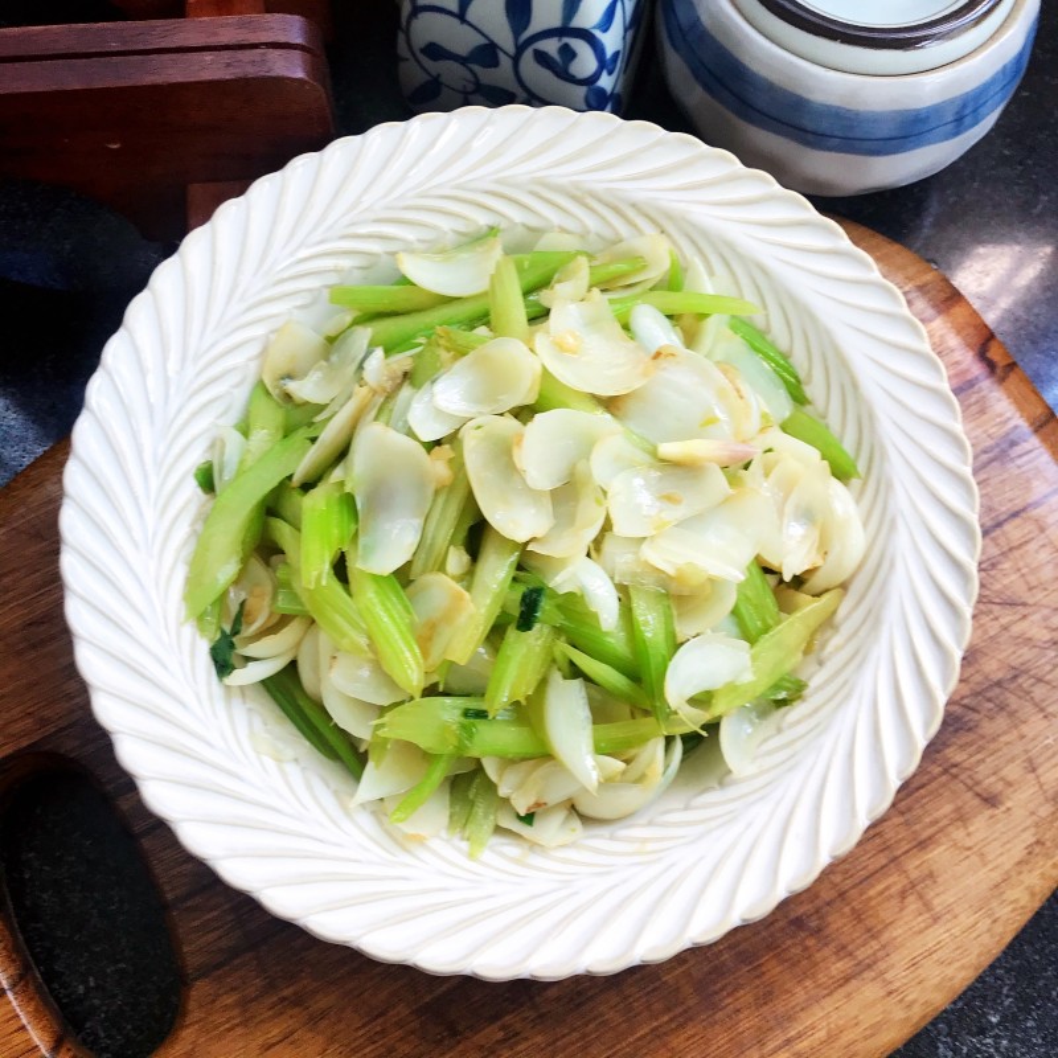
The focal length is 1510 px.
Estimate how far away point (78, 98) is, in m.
0.430
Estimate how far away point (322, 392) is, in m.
0.402
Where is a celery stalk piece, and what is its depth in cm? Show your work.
Position in the image: (500, 732)
Opposite edges: (378, 724), (685, 732)
Size in pixels = √((685 - 378)² + (732 - 724)²) = 307 px
Physical size ≈ 7.5 cm
Depth = focal length · physical size / size in pixels = 1510 · 7.5 / 307 = 36.9 cm
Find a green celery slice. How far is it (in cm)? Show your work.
Position in the image: (236, 524)
Opposite edges: (185, 610), (295, 434)
Size in pixels = √((295 - 185)² + (610 - 434)²) = 208 px
Physical size ≈ 5.3 cm
Depth = focal length · physical size / size in pixels = 1510 · 5.3 / 208 = 38.5 cm
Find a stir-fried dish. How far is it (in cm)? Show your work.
Position in the image: (524, 533)
Opposite edges: (185, 602), (852, 464)
Size in pixels = √((852 - 185)² + (602 - 464)²) = 681 px
Physical size ≈ 17.0 cm
Depth = focal length · physical size / size in pixels = 1510 · 17.0 / 681 = 37.7 cm
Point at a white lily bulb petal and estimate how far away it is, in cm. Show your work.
Position in the image: (390, 496)
Opposite edges: (388, 571), (392, 430)
Size in pixels = √((392 - 388)² + (571 - 430)²) = 141 px
Physical size ≈ 3.5 cm
Depth = focal length · physical size / size in pixels = 1510 · 3.5 / 141 = 37.5 cm
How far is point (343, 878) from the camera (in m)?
0.359
